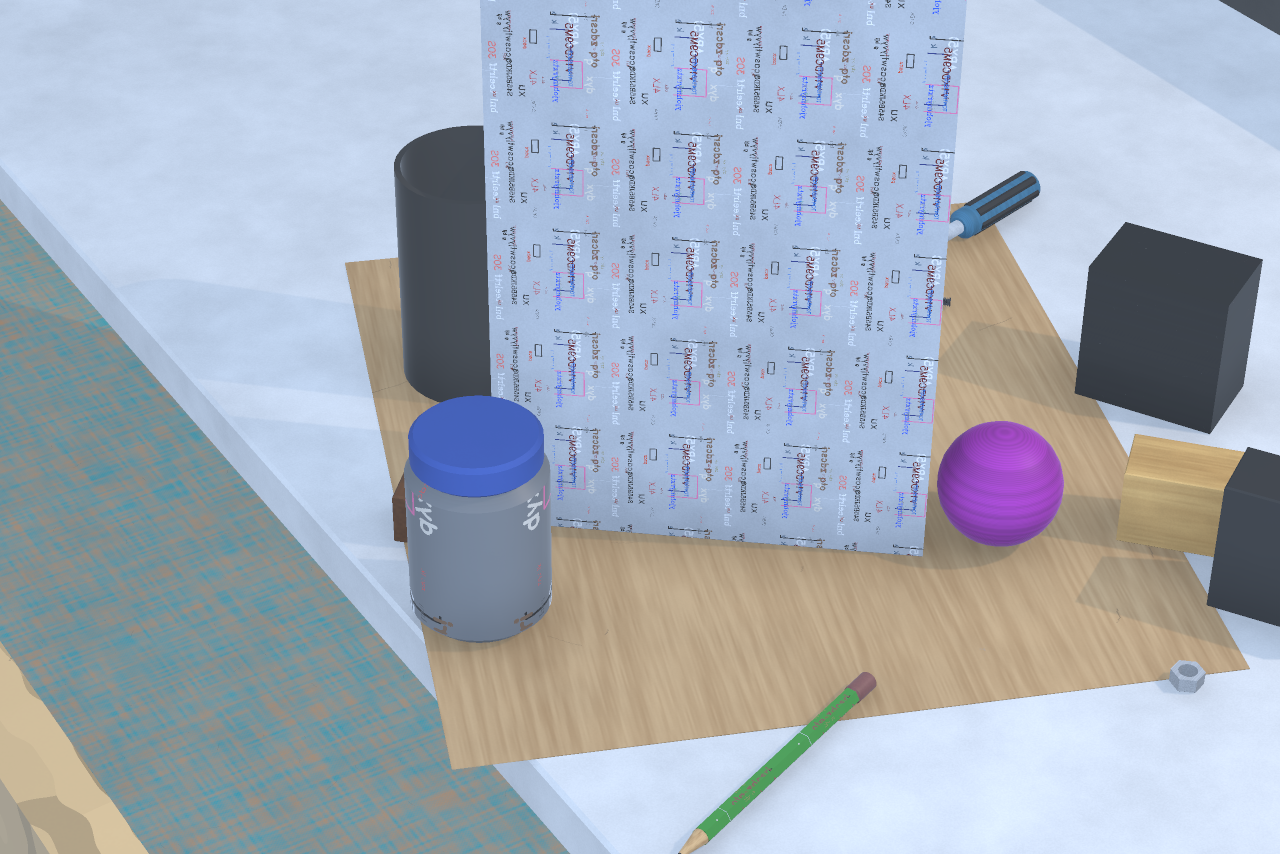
The longest measurement of the jar is around 0.11 m.
Width-wise, the block at 1167,326 comes in at 0.08 m.
The real-world width of the jar is close to 0.06 m.
